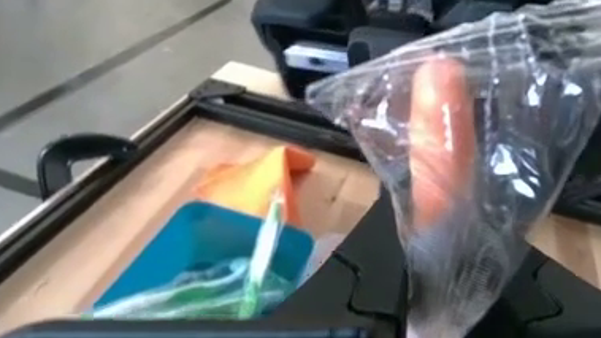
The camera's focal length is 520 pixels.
What depth does the camera see the point at (x=138, y=34) at?
Answer: 311 cm
Could you figure out which of the orange cloth @ (x=256, y=186) and the point at (x=432, y=297) is farther away?
Answer: the orange cloth @ (x=256, y=186)
Is the point at (x=35, y=192) or the point at (x=111, y=2) the nearer one?
Answer: the point at (x=35, y=192)
What's the distance from my viewpoint to the point at (x=145, y=110)?
Answer: 243 cm
